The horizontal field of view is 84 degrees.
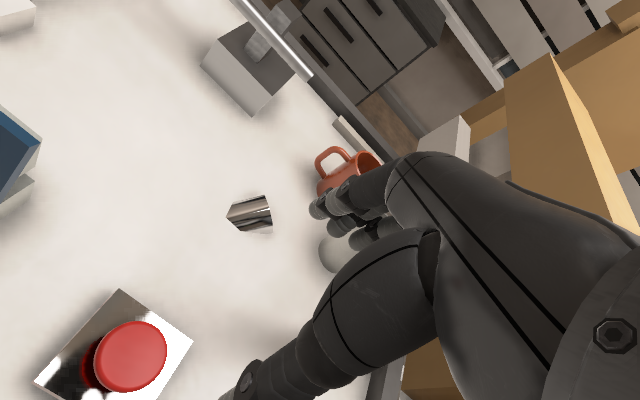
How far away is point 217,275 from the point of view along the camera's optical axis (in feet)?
1.420

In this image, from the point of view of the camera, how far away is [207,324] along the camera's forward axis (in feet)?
1.316

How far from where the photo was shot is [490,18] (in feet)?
7.776

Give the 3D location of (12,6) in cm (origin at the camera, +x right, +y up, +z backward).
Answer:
(-32.0, 20.1, -37.0)

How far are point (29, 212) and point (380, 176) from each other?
360 millimetres

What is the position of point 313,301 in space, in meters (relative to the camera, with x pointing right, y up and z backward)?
(-0.009, -0.147, -0.514)

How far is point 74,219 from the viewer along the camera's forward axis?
0.356m

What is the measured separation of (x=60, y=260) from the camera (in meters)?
0.335

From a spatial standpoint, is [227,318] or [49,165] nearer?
[49,165]

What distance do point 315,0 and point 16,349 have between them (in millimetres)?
2154

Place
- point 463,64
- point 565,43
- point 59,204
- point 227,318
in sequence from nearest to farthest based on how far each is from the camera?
point 59,204
point 227,318
point 565,43
point 463,64

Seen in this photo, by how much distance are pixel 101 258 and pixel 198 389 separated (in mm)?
167

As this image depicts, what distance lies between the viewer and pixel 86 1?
46.6 cm

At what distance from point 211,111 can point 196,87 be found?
4.2 cm

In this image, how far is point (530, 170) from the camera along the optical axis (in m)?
0.532

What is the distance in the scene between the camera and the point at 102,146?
0.404m

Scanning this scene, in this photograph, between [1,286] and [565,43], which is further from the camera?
[565,43]

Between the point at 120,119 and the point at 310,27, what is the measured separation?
1949 millimetres

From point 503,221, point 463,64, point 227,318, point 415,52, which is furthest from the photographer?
point 463,64

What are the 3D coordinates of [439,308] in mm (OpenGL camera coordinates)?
(23, -21, -68)

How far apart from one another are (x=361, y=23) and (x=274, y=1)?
0.808m

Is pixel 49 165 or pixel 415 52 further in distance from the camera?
pixel 415 52

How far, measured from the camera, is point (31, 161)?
302mm
